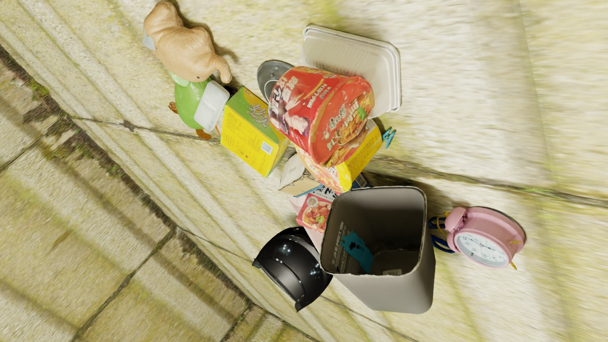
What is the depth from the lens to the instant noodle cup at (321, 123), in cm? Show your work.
Opposite edges: (268, 107), (373, 107)
Actual size parallel to the image plane ≈ 15.7 cm
Size in the image = 373 - 268 = 105 px
Focal length ≈ 440 px
Depth = focal length * actual size / size in the image = 440 * 15.7 / 105 = 65.8 cm
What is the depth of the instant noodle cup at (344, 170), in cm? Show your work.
Opposite edges: (302, 163), (381, 134)
Actual size parallel to the image plane ≈ 15.4 cm
Size in the image = sqrt((381 - 302)^2 + (163 - 134)^2) = 84 px
Depth = focal length * actual size / size in the image = 440 * 15.4 / 84 = 80.7 cm
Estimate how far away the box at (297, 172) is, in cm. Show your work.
Opposite edges: (290, 156), (317, 189)
Actual size parallel to the image plane ≈ 9.9 cm
Size in the image = sqrt((317 - 290)^2 + (189 - 156)^2) = 43 px
Depth = focal length * actual size / size in the image = 440 * 9.9 / 43 = 101.3 cm
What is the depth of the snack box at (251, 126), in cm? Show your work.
Opposite edges: (224, 107), (284, 153)
Actual size parallel to the image plane ≈ 18.3 cm
Size in the image = sqrt((284 - 224)^2 + (153 - 107)^2) = 76 px
Depth = focal length * actual size / size in the image = 440 * 18.3 / 76 = 105.9 cm
